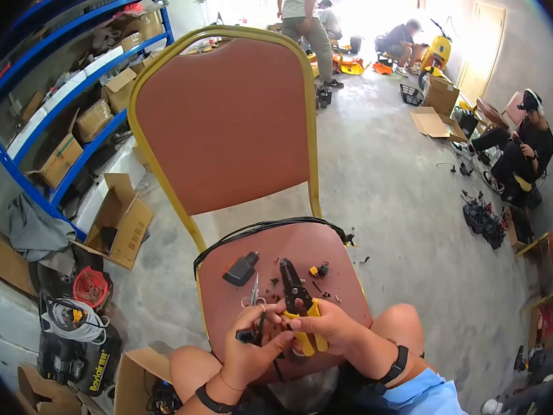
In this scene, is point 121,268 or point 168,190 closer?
point 168,190

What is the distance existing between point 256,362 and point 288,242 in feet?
1.098

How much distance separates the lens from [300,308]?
11.60 inches

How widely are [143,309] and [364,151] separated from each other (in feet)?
5.291

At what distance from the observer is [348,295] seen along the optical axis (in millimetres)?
446

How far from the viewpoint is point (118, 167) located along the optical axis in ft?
3.780

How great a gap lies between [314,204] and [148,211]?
101.1 cm

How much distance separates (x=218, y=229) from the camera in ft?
3.558

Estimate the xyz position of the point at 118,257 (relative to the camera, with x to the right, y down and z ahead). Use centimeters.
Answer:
(-85.0, 26.6, 88.8)

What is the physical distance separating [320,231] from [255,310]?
0.339 meters

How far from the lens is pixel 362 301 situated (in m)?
0.445

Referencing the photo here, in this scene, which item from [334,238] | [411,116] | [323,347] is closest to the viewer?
[323,347]

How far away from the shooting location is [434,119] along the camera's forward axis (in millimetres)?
1484

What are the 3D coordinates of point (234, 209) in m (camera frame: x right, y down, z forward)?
(-0.230, 0.014, 1.161)

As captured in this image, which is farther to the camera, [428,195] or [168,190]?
[428,195]

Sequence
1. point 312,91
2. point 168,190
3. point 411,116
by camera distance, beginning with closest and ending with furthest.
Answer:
point 312,91 < point 168,190 < point 411,116

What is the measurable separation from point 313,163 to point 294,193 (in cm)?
70.4

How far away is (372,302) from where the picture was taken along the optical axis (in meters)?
0.824

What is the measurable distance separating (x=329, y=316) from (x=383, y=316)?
0.654 feet

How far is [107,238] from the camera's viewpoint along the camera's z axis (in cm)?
109.6

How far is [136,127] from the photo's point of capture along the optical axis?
342mm

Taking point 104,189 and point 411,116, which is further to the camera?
point 411,116

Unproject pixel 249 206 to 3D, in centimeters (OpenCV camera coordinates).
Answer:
(-15.0, -0.8, 119.0)
